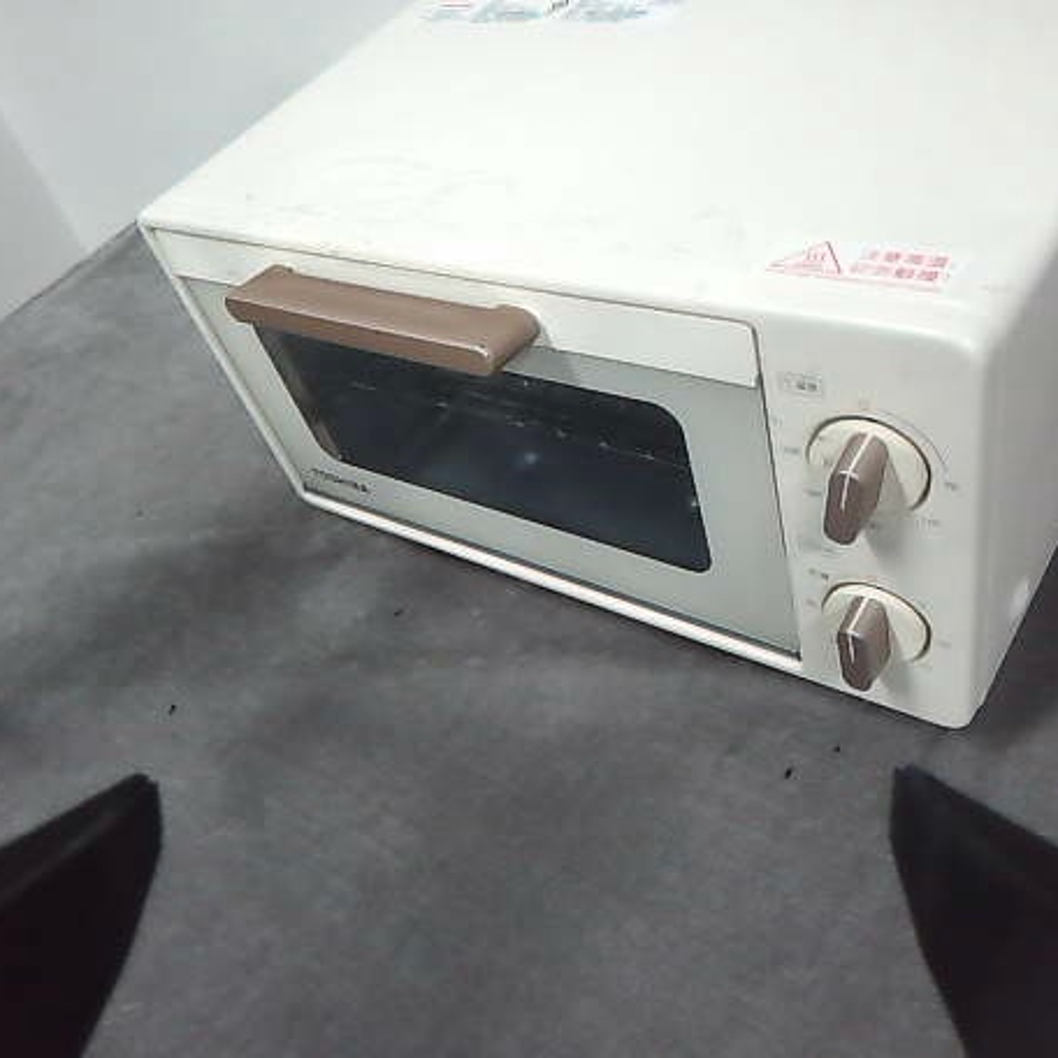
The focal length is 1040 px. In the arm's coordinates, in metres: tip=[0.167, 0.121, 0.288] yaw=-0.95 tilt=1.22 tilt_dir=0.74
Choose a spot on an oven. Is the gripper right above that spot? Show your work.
Oven: at (692, 325)
Where the gripper would land: below the image
Error right in the image ~ 0.029 m
Error up in the image ~ 0.204 m
Image right, in the arm's axes = (cos(yaw), sin(yaw)) = (cos(-0.95), sin(-0.95)) = (0.582, -0.813)
Image up, in the arm's axes = (-sin(yaw), cos(yaw)) = (0.813, 0.582)
Move = error right * image right + error up * image up = 0.029 * (0.582, -0.813) + 0.204 * (0.813, 0.582) = (0.183, 0.095) m
Goal = tip + move = (0.167, 0.121) + (0.183, 0.095) = (0.350, 0.216) m
Length of the move = sqrt(0.183**2 + 0.095**2) = 0.206 m
Lined up (within 0.02 m)? 0.206 >= 0.02, so no
